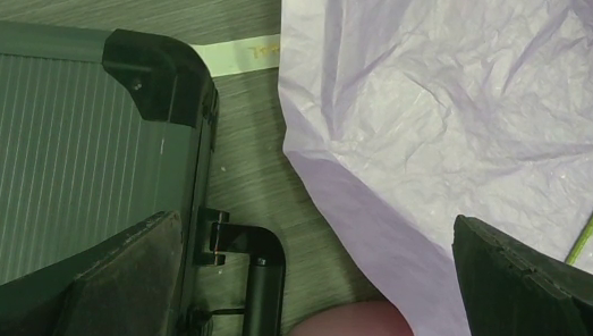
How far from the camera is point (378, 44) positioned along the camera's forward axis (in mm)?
338

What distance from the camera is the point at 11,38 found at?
0.260m

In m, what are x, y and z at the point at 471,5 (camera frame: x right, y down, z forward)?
(0.131, -0.122, 0.357)

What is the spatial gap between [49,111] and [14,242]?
2.63 inches

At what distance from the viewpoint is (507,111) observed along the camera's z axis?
368mm

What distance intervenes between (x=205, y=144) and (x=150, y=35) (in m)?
0.073

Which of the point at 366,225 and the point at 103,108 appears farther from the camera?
the point at 366,225

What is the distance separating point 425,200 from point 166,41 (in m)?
0.211

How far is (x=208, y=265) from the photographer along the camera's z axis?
31.2cm

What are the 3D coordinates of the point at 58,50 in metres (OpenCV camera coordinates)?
(-0.123, -0.061, 0.259)

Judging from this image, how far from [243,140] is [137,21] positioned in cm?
11.9

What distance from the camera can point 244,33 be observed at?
1.217ft

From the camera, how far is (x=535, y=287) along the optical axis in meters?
0.089

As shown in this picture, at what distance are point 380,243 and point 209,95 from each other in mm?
137

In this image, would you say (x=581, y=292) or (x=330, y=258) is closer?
(x=581, y=292)

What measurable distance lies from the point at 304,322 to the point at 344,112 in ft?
0.493

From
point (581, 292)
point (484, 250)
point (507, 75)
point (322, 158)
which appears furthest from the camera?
point (507, 75)

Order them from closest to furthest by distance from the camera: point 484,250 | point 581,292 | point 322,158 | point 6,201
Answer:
point 581,292, point 484,250, point 6,201, point 322,158

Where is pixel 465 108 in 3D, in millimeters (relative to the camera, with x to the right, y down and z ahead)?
(128, -45, 363)

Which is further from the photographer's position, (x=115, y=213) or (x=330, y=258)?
(x=330, y=258)

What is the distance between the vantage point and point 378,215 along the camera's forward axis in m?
0.332

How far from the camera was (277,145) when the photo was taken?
363 mm

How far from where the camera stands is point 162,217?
0.140 metres
